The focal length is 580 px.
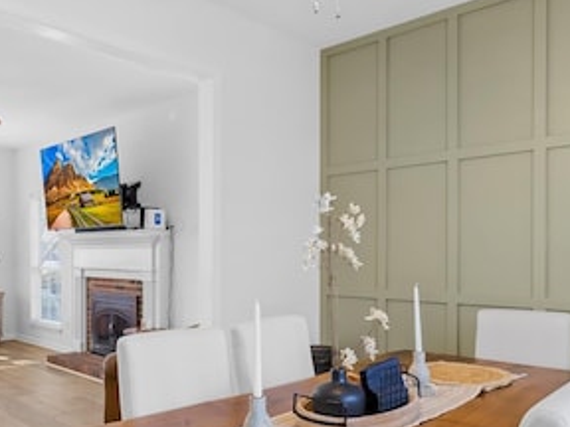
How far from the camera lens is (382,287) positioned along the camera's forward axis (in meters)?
3.66

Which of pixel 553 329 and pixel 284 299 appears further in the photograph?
pixel 284 299

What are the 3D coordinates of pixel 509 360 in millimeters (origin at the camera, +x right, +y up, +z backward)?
(989, -661, -2615)

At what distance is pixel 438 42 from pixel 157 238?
3.00 metres

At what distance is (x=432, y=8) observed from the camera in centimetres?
350

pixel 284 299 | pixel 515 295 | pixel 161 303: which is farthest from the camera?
pixel 161 303

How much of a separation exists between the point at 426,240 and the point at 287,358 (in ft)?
5.14

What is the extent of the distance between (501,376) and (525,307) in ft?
3.76

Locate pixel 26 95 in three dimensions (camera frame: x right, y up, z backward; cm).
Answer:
(-230, 103, -512)

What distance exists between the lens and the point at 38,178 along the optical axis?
720cm

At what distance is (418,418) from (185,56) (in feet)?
7.48

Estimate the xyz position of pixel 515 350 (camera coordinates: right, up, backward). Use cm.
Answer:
(101, -61, -260)

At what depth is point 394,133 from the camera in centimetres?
368

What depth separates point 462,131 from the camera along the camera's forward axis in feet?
11.1

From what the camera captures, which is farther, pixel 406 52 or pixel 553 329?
pixel 406 52

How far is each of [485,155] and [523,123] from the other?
9.4 inches

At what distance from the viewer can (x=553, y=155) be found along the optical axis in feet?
10.1

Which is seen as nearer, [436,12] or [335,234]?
[436,12]

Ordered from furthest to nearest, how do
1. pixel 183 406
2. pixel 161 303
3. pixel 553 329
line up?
pixel 161 303, pixel 553 329, pixel 183 406

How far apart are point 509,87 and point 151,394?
2.51 meters

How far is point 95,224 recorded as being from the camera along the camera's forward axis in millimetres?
5900

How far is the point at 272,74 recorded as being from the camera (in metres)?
3.73

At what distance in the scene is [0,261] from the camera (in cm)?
740
